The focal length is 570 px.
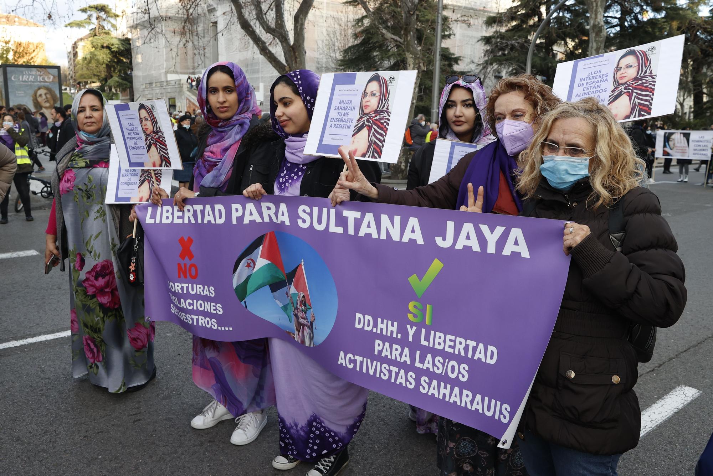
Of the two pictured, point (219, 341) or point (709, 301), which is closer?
point (219, 341)

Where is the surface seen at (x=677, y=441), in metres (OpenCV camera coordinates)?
(1.67, 1.06, 2.97)

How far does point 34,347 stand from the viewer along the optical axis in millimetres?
4137

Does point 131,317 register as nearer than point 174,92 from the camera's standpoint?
Yes

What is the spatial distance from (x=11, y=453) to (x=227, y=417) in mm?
1048

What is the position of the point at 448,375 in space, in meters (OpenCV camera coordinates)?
(0.33, 0.49, 2.02)

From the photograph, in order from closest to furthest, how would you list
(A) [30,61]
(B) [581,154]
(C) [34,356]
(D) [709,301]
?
1. (B) [581,154]
2. (C) [34,356]
3. (D) [709,301]
4. (A) [30,61]

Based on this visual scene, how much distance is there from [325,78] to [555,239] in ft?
3.80

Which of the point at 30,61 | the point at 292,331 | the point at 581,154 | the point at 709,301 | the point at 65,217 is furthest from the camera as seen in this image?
the point at 30,61

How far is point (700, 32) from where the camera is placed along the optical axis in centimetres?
2833

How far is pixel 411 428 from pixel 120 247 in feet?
6.24

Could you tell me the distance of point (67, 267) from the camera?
6.60 m

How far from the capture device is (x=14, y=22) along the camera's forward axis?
77.2ft

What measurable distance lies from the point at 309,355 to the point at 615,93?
1965 mm

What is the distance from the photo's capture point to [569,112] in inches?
69.2

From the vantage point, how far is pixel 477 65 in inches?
1147

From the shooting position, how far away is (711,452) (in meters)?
1.35

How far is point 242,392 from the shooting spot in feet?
9.82

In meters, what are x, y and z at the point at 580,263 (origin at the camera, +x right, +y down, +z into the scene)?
(0.64, 0.07, 1.62)

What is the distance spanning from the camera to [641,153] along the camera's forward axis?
7.68 feet

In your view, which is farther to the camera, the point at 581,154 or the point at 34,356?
the point at 34,356

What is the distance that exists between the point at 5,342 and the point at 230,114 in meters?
2.70

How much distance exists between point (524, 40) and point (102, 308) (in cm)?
2743
